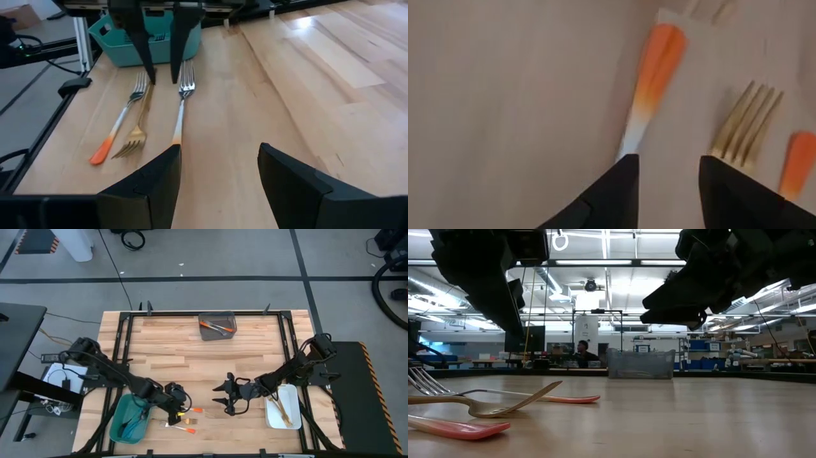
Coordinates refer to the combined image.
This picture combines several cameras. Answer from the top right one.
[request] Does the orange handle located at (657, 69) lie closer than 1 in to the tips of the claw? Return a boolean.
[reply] false
